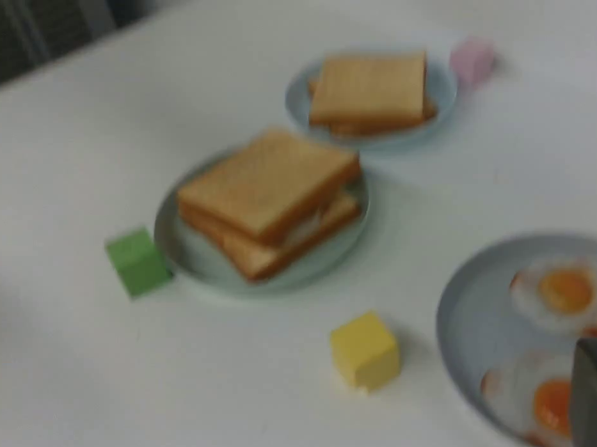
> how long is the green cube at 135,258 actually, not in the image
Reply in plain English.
The estimated length of the green cube at 135,258 is 4.8 cm.
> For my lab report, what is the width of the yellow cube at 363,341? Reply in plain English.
From the image, the width of the yellow cube at 363,341 is estimated at 4.4 cm.
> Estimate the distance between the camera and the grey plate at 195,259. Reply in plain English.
The z-distance from the camera to the grey plate at 195,259 is 49.2 cm.
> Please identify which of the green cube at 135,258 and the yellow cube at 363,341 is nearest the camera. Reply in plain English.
Out of the green cube at 135,258 and the yellow cube at 363,341, closest to the camera is the yellow cube.
